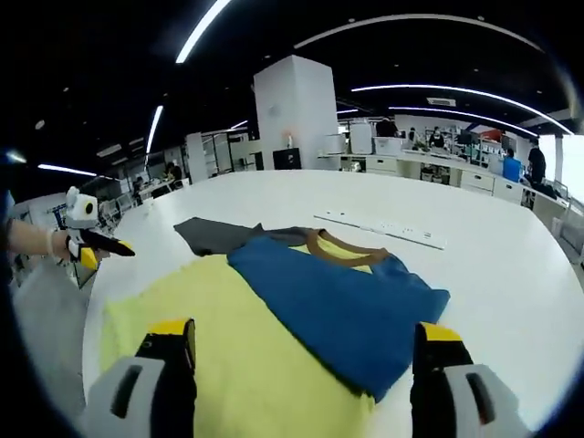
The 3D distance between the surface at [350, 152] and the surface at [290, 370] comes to 258.0 centimeters.
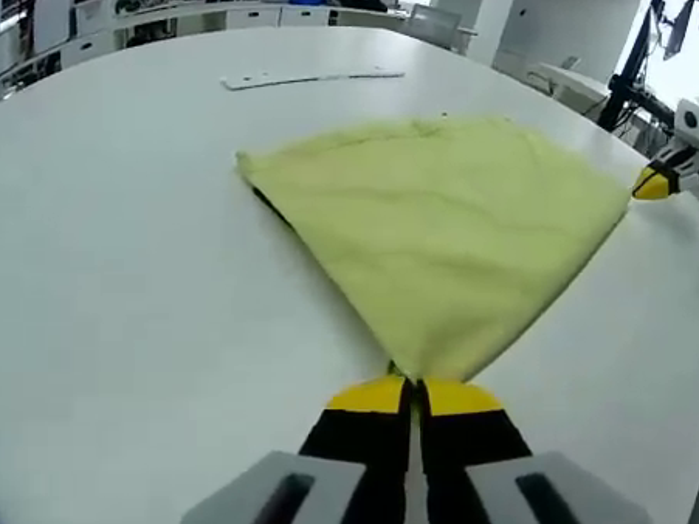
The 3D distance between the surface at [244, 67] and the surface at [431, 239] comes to 43.7 centimeters.
